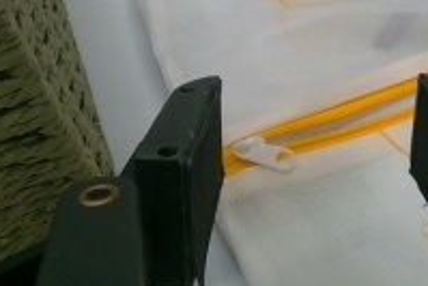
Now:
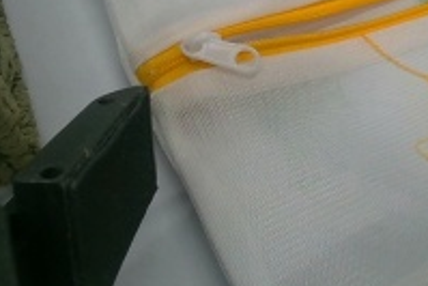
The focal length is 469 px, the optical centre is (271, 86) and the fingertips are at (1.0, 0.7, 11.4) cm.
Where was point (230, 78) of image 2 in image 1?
[272, 173]
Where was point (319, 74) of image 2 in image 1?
[344, 165]
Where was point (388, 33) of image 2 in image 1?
[401, 127]
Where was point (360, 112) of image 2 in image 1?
[377, 198]
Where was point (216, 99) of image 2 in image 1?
[261, 191]
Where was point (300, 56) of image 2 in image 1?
[328, 152]
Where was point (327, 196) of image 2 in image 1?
[349, 269]
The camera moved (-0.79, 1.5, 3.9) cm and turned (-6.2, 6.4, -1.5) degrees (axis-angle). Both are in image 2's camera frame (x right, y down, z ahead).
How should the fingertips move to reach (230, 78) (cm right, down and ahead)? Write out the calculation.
Same point in image 1: (272, 173)
Lens distortion: small
Corrected for the turn = (272, 173) rotated by (6.2, -6.4, 1.5) degrees = (218, 121)
Shift in y = 121 - 78 = 43 px
Pixels from centre = 121 - 86 = 35 px
Depth = (focal length * move down - pixels from centre * move ahead) / shift = (469 * 1.5 - 35 * 3.9) / 43 = (703.5 - 136.5) / 43 = 567 / 43 = 13.2 cm
Right of the camera = (x - centre x) * depth / focal length = (230 - 271) * 13.2 / 469 = -1.2 cm
Down from the camera = (y - centre y) * depth / focal length = (78 - 86) * 13.2 / 469 = -0.2 cm
Offset = (right, down, depth) - fingertips = (-1.2, -0.2, 13.2) - (1.0, 0.7, 11.4) = (-2.2, -0.9, 1.8) cm
Between the fingers? no
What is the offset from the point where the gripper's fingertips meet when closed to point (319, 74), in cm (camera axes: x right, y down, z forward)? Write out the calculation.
Same point in image 1: (344, 165)
Lens distortion: small
Corrected for the turn = (344, 165) rotated by (6.2, -6.4, 1.5) degrees = (289, 114)
Shift in y = 114 - 74 = 40 px
Pixels from centre = 114 - 86 = 28 px
Depth = (focal length * move down - pixels from centre * move ahead) / shift = (469 * 1.5 - 28 * 3.9) / 40 = (703.5 - 109.2) / 40 = 594.3 / 40 = 14.9 cm
Right of the camera = (x - centre x) * depth / focal length = (319 - 271) * 14.9 / 469 = 1.5 cm
Down from the camera = (y - centre y) * depth / focal length = (74 - 86) * 14.9 / 469 = -0.4 cm
Offset = (right, down, depth) - fingertips = (1.5, -0.4, 14.9) - (1.0, 0.7, 11.4) = (0.5, -1.1, 3.5) cm
Between the fingers? no
